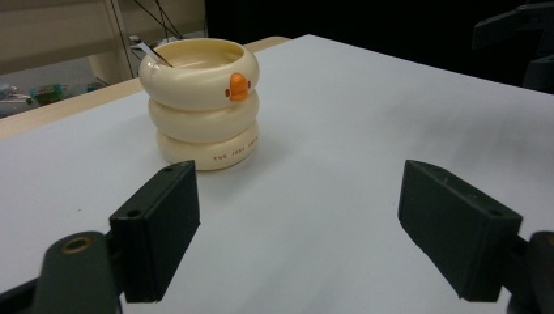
Input: How far is the cup @ (x=204, y=100) from where the picture was taken? In inches, please. Number only.
Output: 8.6
Input: The cup @ (x=204, y=100) — how wide is it in reality? In inches, please. Number only.
Output: 3.8
